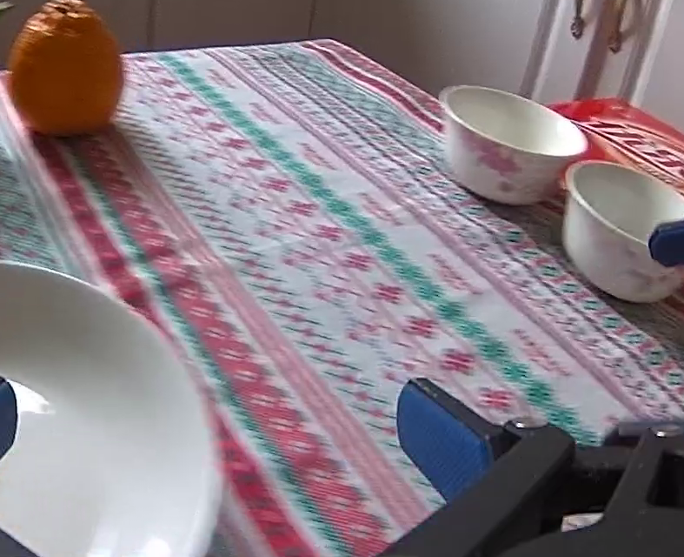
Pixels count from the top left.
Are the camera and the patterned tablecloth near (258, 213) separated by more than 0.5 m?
no

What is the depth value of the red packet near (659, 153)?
0.644 m

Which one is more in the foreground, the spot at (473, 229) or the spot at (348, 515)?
the spot at (348, 515)

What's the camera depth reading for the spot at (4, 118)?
0.408 m

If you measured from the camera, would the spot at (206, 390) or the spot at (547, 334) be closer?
the spot at (206, 390)

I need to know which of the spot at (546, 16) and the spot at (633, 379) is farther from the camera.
the spot at (546, 16)

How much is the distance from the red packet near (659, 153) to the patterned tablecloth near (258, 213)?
0.492 m

